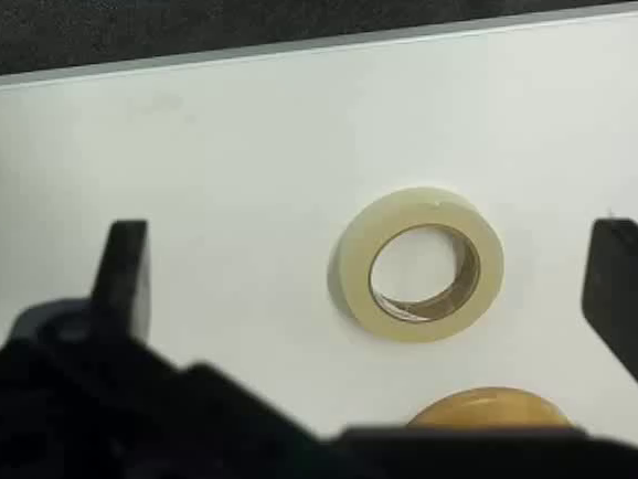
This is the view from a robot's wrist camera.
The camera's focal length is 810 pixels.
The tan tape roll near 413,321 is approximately 4.6 inches in width.
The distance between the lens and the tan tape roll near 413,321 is 23.5 inches.
